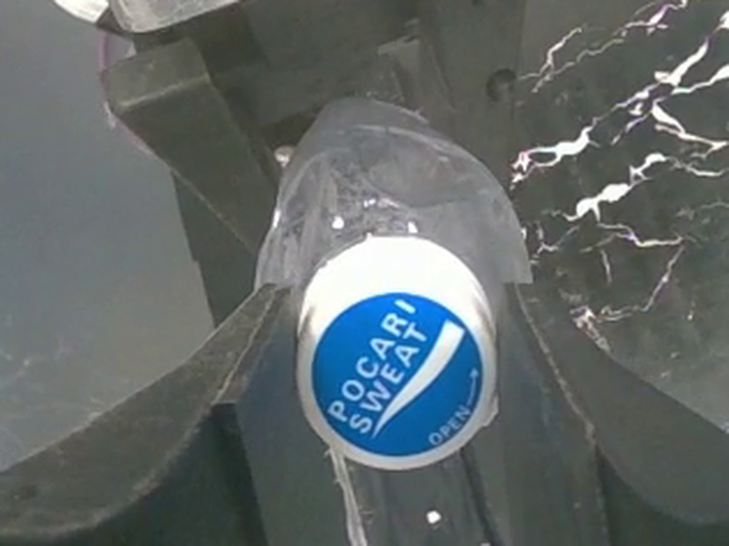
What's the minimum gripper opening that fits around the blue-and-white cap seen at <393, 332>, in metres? Approx. 0.027 metres.
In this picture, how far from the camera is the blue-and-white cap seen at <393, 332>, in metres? Approx. 0.139 metres.
